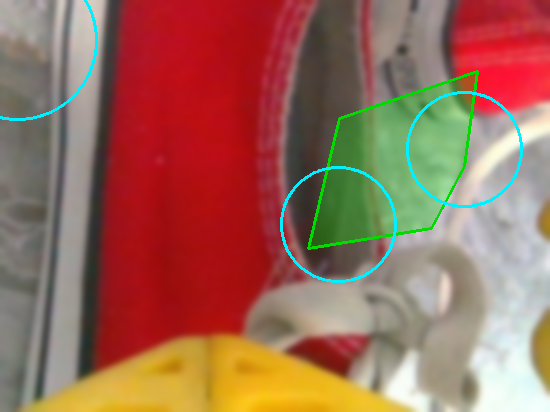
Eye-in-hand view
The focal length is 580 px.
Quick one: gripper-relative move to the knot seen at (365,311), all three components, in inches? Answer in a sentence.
The knot seen at (365,311) is 1.1 inches to the right, 0.2 inches up and 0.3 inches forward.
